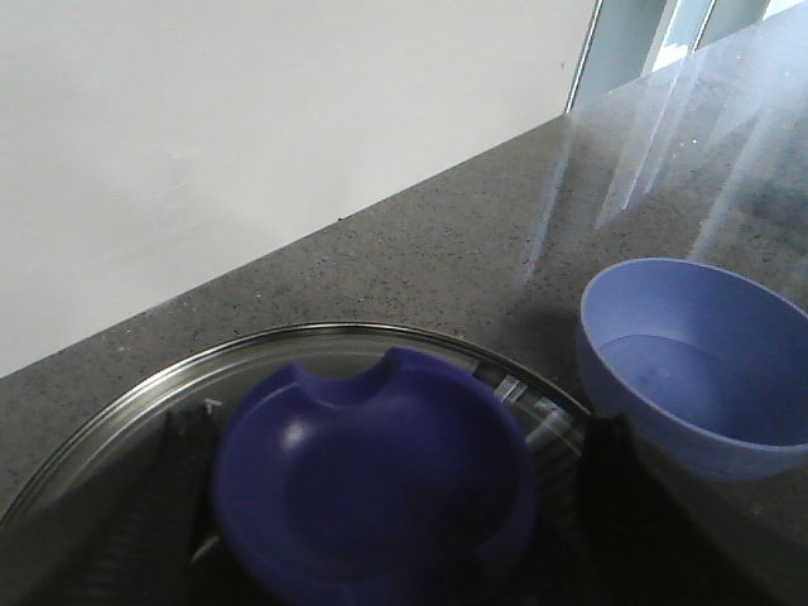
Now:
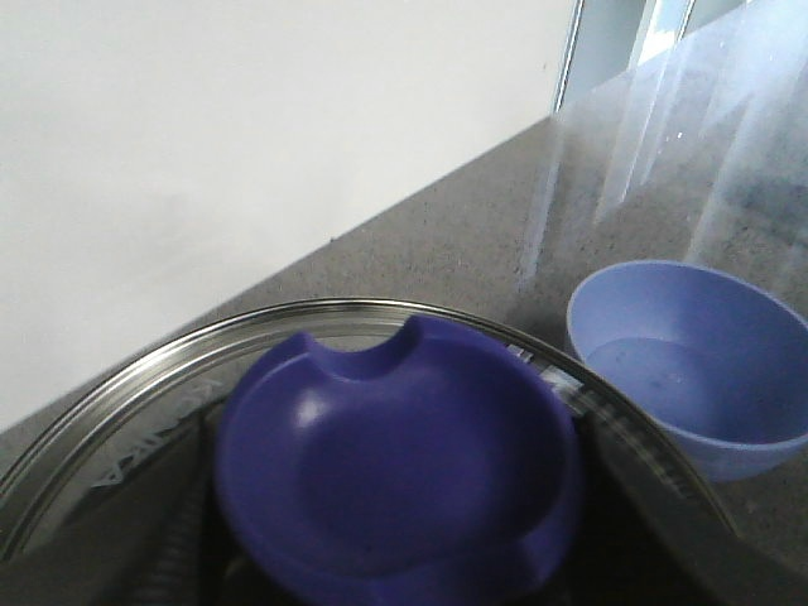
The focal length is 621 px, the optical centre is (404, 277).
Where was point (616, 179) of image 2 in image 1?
[629, 180]
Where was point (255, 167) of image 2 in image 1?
[268, 136]
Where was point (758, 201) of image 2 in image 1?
[770, 210]
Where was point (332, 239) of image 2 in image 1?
[340, 219]
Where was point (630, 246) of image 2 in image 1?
[641, 246]
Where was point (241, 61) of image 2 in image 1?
[262, 24]
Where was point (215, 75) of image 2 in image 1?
[234, 35]
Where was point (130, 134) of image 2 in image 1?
[144, 88]
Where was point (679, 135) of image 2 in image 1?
[693, 142]
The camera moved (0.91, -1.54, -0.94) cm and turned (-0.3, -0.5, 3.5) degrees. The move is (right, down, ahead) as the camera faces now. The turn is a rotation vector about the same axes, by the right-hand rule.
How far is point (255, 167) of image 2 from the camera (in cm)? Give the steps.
Same point in image 1: (268, 136)
Lens distortion: small
Without the rotation = (268, 136) rotated by (0.3, 0.5, -3.5) degrees = (265, 141)
Disparity in y = 141 - 167 = -26 px
Pixels from centre = 141 - 277 = -136 px
Depth = (focal length * move down - pixels from centre * move ahead) / disparity = (621 * (-1.54) - (-136) * (-0.94)) / (-26) = (-956.34 - 127.84) / (-26) = -1084.18 / (-26) = 41.7 cm
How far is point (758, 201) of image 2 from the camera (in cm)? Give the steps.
Same point in image 1: (770, 210)
Lens distortion: small
Without the rotation = (770, 210) rotated by (0.3, 0.5, -3.5) degrees = (773, 184)
Disparity in y = 184 - 201 = -17 px
Pixels from centre = 184 - 277 = -93 px
Depth = (focal length * move down - pixels from centre * move ahead) / disparity = (621 * (-1.54) - (-93) * (-0.94)) / (-17) = (-956.34 - 87.42) / (-17) = -1043.76 / (-17) = 61.4 cm
